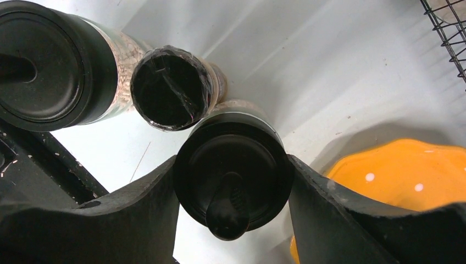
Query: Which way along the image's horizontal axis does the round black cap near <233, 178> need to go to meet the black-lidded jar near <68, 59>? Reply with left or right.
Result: left
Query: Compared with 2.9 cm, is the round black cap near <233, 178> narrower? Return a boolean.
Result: false
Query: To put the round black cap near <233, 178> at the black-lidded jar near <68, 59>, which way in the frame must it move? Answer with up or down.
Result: up
